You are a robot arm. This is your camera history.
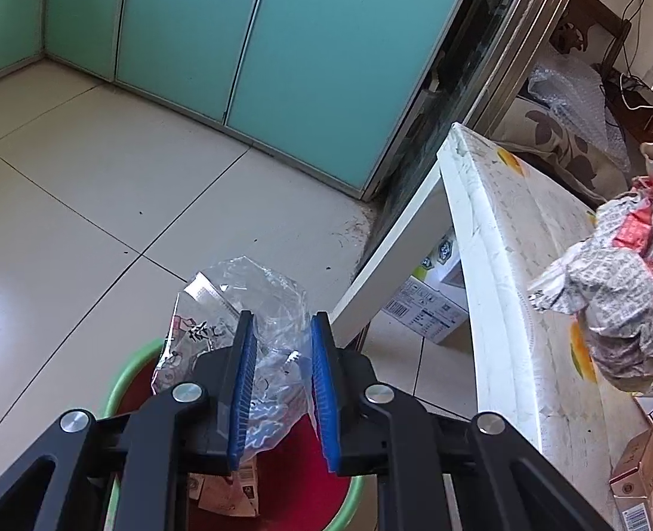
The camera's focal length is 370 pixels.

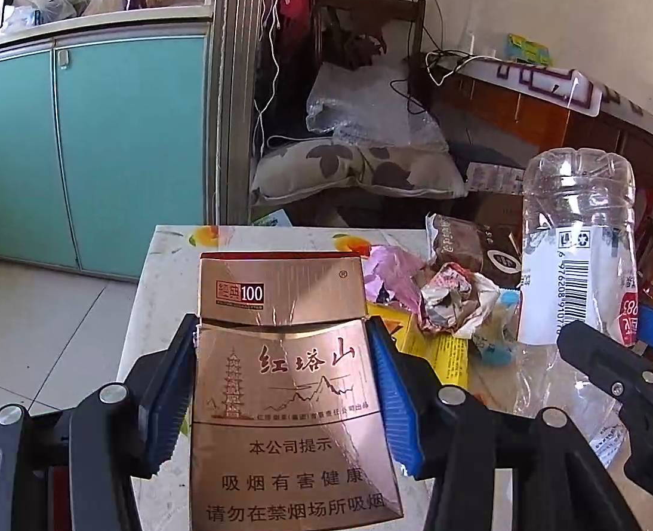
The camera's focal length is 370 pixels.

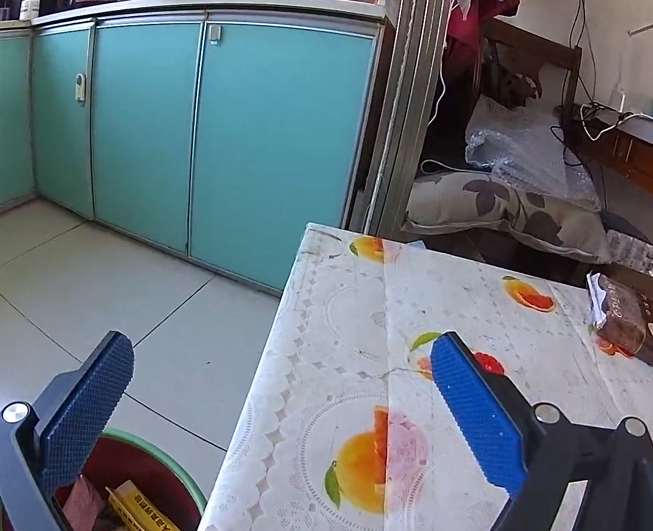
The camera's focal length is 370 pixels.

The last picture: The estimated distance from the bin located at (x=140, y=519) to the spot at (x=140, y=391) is 13.7 inches.
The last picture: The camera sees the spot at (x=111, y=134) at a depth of 35.8 inches.
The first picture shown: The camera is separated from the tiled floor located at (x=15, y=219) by 21.6 inches.
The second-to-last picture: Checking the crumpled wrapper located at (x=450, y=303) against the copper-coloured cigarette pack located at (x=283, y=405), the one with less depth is the copper-coloured cigarette pack.
